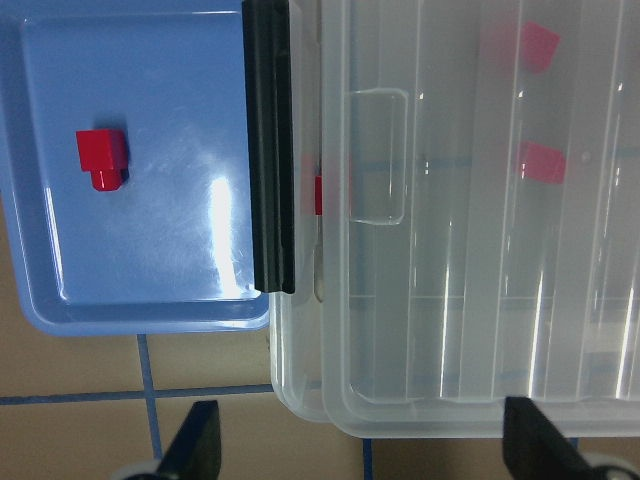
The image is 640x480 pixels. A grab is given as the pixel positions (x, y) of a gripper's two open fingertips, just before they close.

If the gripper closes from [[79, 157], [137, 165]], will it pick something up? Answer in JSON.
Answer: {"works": true}

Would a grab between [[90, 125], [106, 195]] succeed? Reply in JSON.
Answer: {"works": true}

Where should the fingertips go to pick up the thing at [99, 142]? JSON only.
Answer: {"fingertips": [[66, 145], [147, 168]]}

